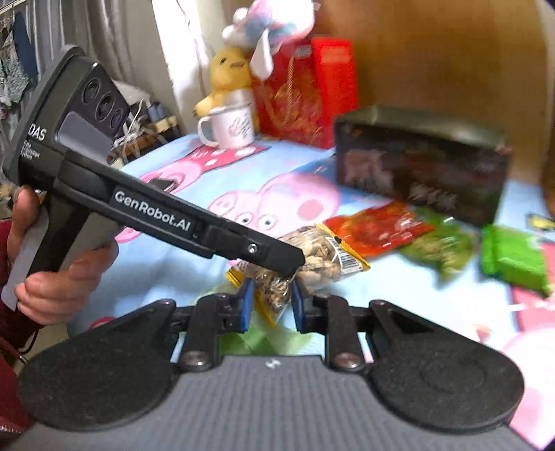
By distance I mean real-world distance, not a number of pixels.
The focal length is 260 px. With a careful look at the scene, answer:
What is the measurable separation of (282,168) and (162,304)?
0.35 m

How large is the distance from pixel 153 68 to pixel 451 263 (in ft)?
3.24

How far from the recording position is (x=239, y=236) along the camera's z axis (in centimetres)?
13.2

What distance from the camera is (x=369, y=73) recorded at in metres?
0.41

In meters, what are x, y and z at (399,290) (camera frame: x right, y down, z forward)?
(0.098, 0.050, 0.175)

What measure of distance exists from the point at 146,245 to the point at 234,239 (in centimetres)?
22.3

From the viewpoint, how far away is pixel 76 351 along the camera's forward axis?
48 mm

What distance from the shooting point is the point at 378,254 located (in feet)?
0.69

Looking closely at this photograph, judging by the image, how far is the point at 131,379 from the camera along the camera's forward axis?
43 mm

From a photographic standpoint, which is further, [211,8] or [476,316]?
[211,8]

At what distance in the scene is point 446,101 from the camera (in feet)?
1.07

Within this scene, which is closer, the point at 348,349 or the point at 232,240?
the point at 348,349

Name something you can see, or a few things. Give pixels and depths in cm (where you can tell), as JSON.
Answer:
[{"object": "dark open box", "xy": [419, 162], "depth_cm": 22.7}, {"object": "red gift bag", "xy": [305, 93], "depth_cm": 41.2}, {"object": "green-and-clear bag", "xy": [441, 246]}, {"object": "solid green packet", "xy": [513, 258]}, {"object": "yellow duck toy", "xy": [231, 74], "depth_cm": 51.3}, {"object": "orange-red snack bag", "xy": [378, 231], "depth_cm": 22.3}]

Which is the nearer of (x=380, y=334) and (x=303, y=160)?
(x=380, y=334)

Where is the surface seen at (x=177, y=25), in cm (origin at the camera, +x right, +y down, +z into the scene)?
(-30.1, -64.4, 62.3)

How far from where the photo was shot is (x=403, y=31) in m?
0.31

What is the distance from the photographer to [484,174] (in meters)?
0.18

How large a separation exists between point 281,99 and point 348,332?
48.5cm
